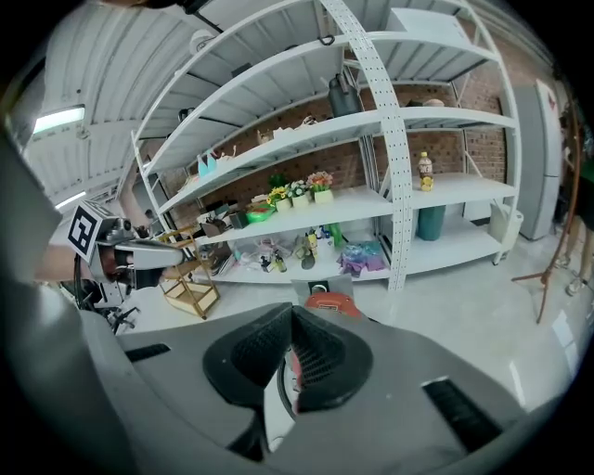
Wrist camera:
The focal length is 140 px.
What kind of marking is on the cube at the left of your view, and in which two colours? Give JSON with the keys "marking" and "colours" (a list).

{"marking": "square fiducial marker", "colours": ["black", "white"]}

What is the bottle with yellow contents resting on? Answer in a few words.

A white metal shelf

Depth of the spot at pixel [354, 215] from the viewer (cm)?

66.1 centimeters.

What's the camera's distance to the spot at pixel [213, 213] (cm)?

Roughly 138.5 centimeters from the viewpoint.

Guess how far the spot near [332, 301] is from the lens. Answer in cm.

Estimated at 43.2 centimeters.

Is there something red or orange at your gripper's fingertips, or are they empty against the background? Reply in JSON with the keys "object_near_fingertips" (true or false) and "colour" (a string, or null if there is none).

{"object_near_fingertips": true, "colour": "red-orange"}

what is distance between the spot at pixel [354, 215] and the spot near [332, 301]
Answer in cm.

Estimated: 43.0 centimeters.

